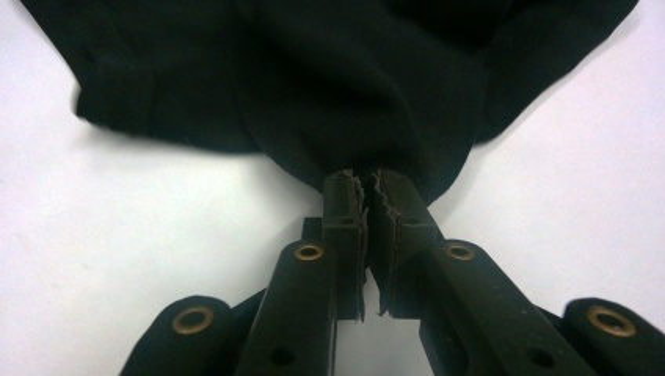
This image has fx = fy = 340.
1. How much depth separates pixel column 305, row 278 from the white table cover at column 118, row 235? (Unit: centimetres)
5.7 cm behind.
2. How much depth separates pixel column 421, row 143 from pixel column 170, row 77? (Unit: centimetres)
3.9 cm behind.
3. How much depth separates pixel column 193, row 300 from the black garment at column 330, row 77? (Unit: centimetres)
6.1 cm behind.
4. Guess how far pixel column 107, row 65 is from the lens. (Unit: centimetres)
Roughly 14.1 cm.
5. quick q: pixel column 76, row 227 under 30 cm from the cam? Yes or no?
yes
